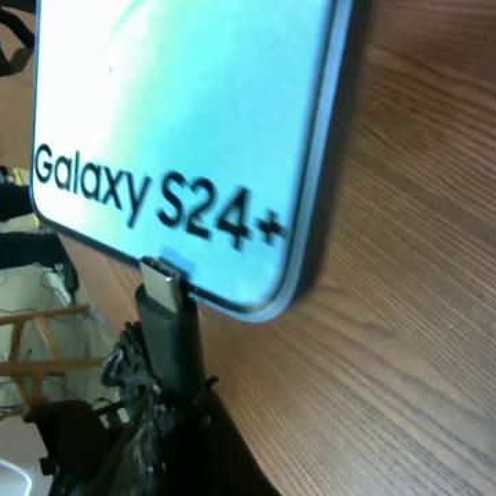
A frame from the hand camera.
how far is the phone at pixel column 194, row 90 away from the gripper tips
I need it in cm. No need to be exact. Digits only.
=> 6
